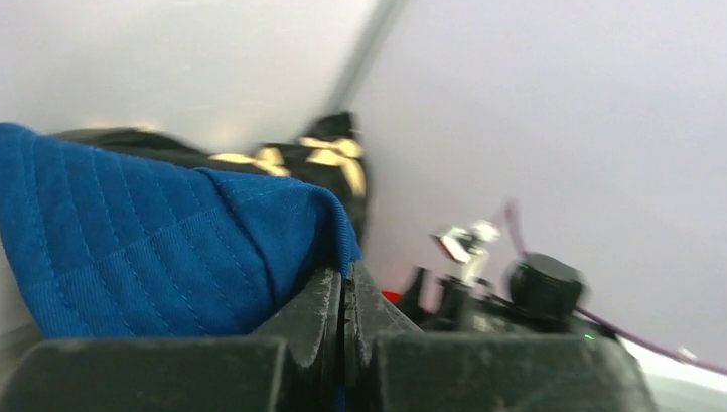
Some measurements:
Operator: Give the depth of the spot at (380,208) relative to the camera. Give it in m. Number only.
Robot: 0.958
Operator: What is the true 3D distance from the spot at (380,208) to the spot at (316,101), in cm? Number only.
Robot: 26.4
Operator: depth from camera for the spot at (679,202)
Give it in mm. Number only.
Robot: 749
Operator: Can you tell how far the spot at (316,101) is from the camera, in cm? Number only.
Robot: 90.0
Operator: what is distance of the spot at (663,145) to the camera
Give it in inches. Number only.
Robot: 29.2
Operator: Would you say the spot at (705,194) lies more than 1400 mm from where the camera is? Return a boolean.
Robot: false
